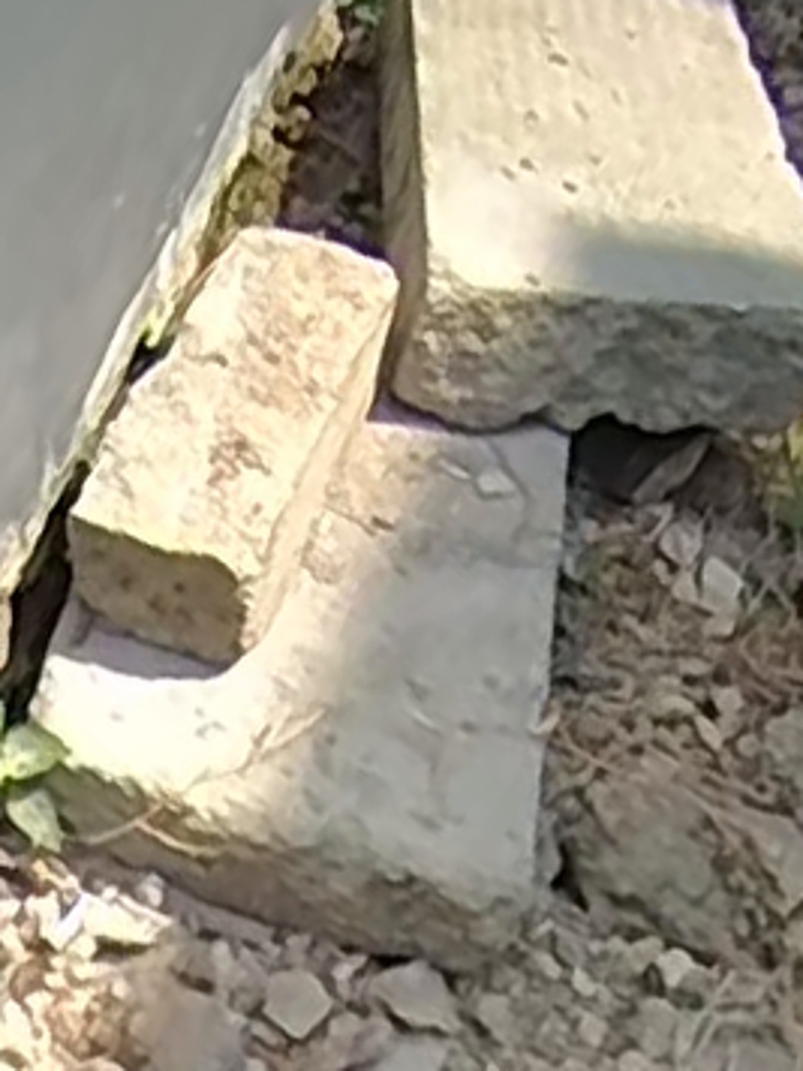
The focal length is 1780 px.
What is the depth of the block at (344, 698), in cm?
75.3
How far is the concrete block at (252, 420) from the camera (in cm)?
74.8
